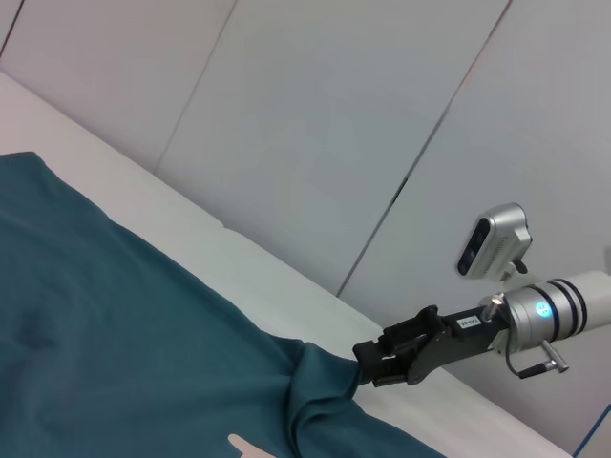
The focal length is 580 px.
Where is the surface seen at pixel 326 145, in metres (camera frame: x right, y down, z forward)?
(0.041, -0.136, 0.900)

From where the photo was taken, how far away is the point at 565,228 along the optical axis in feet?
2.590

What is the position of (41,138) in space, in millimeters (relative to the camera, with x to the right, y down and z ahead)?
(-362, -132, 824)

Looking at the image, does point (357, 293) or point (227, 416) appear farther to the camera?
point (357, 293)

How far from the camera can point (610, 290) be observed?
516 mm

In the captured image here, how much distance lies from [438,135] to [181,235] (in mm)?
391

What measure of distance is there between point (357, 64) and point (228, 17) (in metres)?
0.235

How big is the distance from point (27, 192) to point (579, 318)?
1.759ft

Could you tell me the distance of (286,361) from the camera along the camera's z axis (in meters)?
0.524

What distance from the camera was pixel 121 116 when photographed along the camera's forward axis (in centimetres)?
102.9

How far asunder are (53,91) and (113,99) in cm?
12.9

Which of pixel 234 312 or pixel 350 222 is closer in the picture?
pixel 234 312

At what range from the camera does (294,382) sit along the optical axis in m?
0.482

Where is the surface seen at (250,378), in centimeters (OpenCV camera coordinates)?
(-3.8, 11.3, 45.4)

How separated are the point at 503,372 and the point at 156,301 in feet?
1.748

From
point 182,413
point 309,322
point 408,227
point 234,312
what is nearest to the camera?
point 182,413

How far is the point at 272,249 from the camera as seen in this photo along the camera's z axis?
937mm

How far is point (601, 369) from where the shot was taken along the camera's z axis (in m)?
0.782

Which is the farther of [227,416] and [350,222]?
[350,222]

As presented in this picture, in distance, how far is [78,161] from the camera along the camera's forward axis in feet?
2.687

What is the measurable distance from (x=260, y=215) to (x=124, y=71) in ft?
1.177

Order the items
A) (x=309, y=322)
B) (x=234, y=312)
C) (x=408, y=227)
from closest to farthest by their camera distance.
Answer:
(x=234, y=312), (x=309, y=322), (x=408, y=227)

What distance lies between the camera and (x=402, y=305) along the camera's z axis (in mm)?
867
